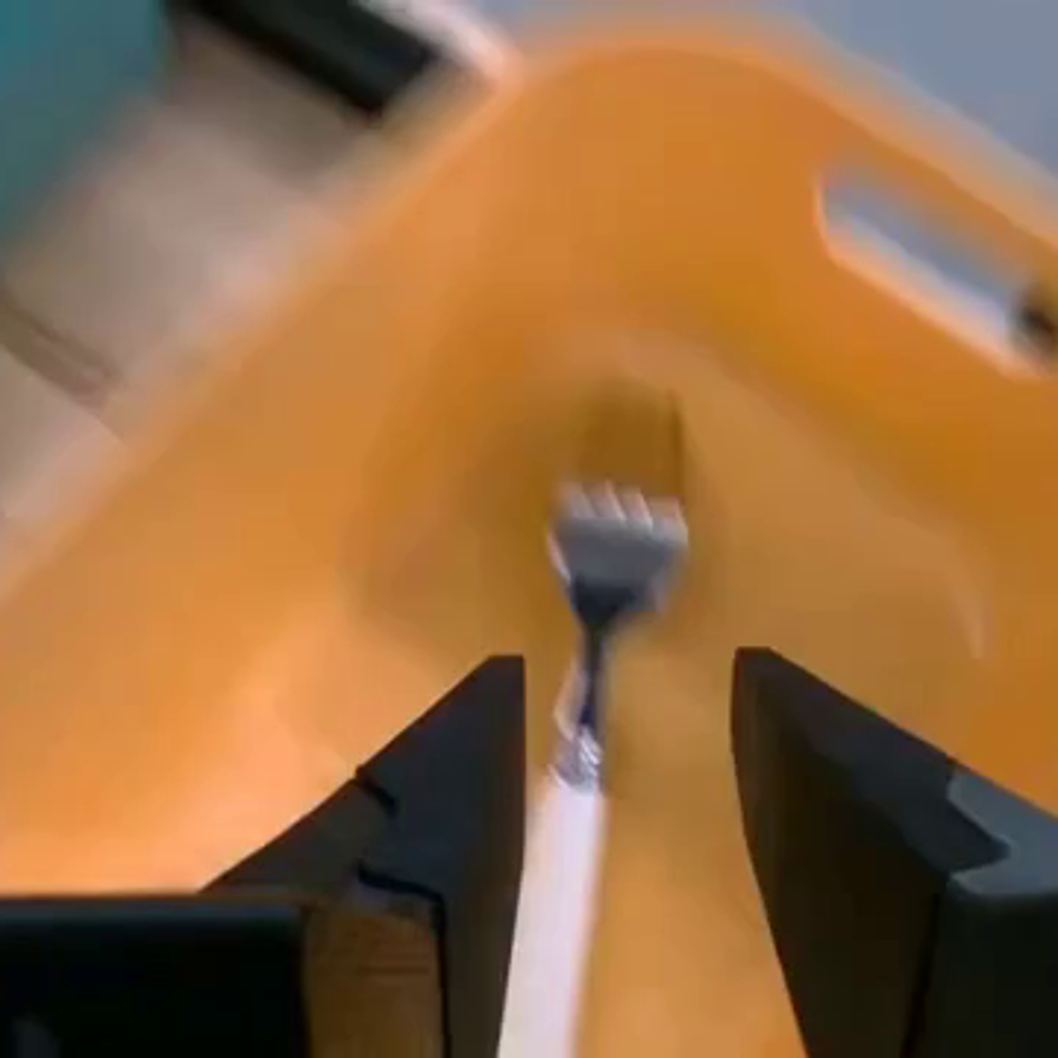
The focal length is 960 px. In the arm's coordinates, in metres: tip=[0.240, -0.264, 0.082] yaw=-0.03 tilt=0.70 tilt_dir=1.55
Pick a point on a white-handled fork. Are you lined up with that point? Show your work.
White-handled fork: pixel (586, 636)
Going straight down, the gripper lands at: (597, 767)
Gap right in the picture ≈ -0.002 m
Gap up in the picture ≈ 0.026 m
Picture right, in the arm's axes = (cos(yaw), sin(yaw)) = (cos(-0.03), sin(-0.03)) = (1.000, -0.030)
Picture up, in the arm's axes = (-sin(yaw), cos(yaw)) = (0.030, 1.000)
Move = gap right × picture right + gap up × picture up = -0.002 × (1.000, -0.030) + 0.026 × (0.030, 1.000) = (-0.001, 0.026) m
Goal = tip + move = (0.240, -0.264) + (-0.001, 0.026) = (0.239, -0.238) m
Distance to move = √((-0.001)² + 0.026²) = 0.026 m
Lined up (within 0.02 m)? 0.026 ≥ 0.02, so no
